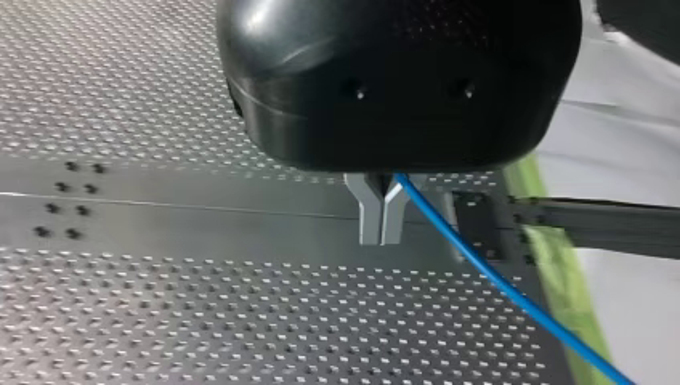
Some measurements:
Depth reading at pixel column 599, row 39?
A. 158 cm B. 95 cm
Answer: B
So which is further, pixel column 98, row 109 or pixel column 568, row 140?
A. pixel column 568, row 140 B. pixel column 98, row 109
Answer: A
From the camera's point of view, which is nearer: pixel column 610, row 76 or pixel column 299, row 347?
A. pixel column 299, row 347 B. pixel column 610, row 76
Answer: A
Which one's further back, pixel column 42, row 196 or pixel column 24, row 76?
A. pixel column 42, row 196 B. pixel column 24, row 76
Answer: B
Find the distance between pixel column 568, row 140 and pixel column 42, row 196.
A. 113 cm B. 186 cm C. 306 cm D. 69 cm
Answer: D
